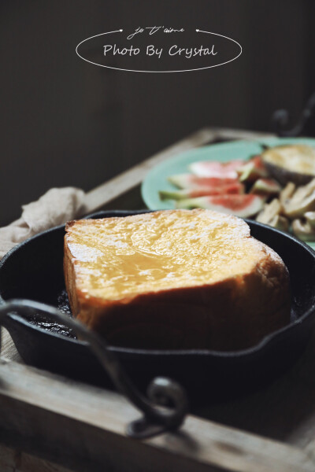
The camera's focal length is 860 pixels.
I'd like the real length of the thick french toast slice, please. 13.0 cm.
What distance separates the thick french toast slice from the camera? 48.4 cm.
